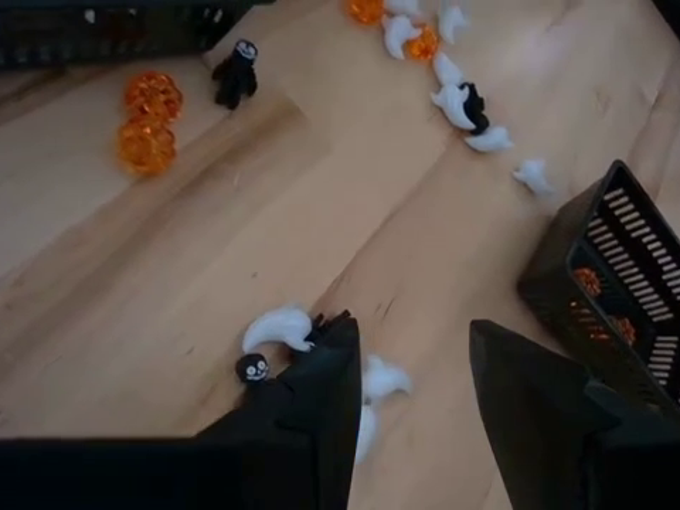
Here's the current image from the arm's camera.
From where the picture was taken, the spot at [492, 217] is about 29 cm away.
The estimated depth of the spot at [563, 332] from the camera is 27 cm.
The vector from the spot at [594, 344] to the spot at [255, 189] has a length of 21 cm.
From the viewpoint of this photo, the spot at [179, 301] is 19 cm away.
